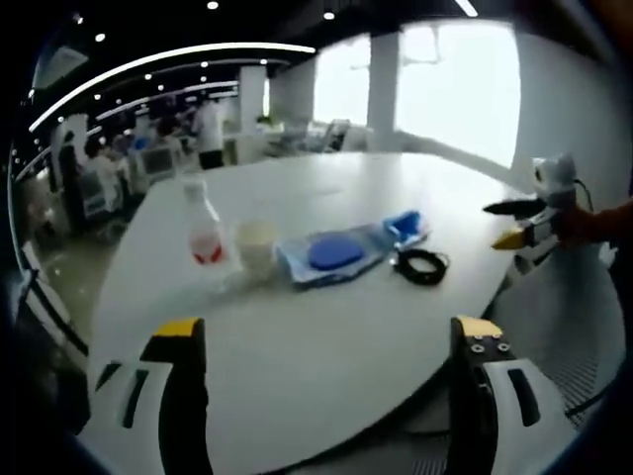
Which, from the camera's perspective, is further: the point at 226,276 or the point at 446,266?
the point at 446,266

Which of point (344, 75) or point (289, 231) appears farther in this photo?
point (344, 75)

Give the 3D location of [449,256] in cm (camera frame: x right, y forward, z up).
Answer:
(28.0, 41.1, -5.2)

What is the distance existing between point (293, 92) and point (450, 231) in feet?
17.82

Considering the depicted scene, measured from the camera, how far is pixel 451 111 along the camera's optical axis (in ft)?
6.16

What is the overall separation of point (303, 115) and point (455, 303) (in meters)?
5.08

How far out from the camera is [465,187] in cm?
93.8

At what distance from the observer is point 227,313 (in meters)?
0.27

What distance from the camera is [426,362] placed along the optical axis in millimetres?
210

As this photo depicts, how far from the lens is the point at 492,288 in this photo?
31.7 centimetres

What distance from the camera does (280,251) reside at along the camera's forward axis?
0.39m

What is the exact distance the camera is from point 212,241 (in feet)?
0.83

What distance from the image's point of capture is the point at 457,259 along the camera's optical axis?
400 millimetres

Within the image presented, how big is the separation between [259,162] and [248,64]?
5084mm

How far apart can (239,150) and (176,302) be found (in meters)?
3.04

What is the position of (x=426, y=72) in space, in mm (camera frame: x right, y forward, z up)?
(1331, 1893, 2097)

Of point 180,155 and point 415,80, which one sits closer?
point 180,155

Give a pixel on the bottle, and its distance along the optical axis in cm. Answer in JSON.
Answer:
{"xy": [204, 230], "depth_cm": 24.3}
